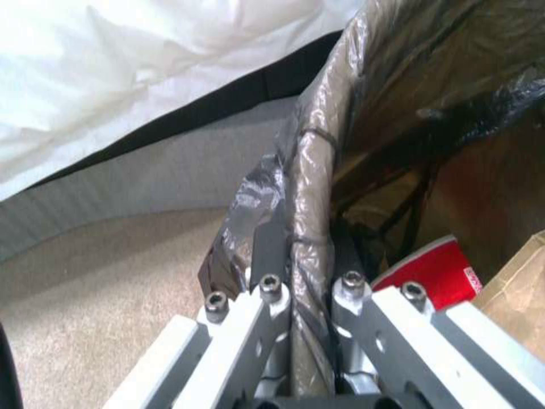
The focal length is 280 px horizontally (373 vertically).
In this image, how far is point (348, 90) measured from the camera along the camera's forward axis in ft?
0.384

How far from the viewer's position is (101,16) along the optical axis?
29.9 cm

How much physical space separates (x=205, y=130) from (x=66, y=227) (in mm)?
411

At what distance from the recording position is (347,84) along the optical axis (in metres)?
0.117

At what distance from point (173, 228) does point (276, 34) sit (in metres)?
0.404

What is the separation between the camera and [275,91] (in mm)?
479

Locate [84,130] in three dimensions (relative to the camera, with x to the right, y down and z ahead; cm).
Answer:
(-26.2, -7.9, 38.9)

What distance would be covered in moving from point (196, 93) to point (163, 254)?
30.5cm

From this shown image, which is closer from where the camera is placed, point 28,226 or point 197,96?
point 197,96

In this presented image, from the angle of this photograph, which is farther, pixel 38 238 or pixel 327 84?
pixel 38 238

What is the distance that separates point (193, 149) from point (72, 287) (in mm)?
352

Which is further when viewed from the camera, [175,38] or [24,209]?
[24,209]

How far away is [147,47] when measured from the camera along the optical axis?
333 millimetres

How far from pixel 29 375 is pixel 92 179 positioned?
29.7 cm

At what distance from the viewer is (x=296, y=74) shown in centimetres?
45.8

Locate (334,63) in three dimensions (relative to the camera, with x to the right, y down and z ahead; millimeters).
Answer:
(27, -46, 120)

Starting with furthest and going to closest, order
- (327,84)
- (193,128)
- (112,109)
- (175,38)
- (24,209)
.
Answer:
(24,209) → (193,128) → (112,109) → (175,38) → (327,84)

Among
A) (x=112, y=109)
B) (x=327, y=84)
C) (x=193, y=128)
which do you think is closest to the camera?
(x=327, y=84)

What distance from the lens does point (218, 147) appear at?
1.736 ft

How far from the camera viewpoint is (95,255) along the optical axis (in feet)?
2.026

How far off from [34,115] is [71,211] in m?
0.319

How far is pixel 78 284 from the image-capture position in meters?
0.591

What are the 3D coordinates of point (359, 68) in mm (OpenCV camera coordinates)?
(36, -43, 117)
